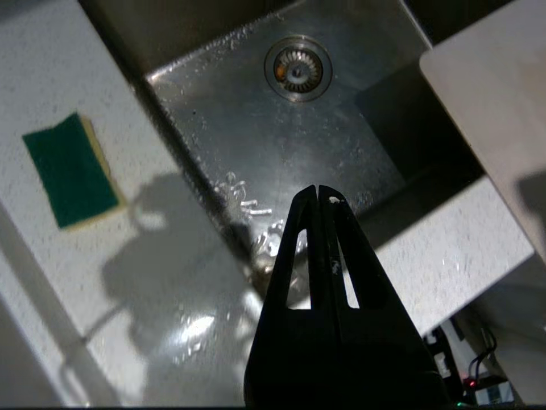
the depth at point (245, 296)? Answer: About 14.3 inches
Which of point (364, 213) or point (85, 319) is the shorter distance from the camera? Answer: Point (85, 319)
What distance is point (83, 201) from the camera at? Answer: About 14.0 inches
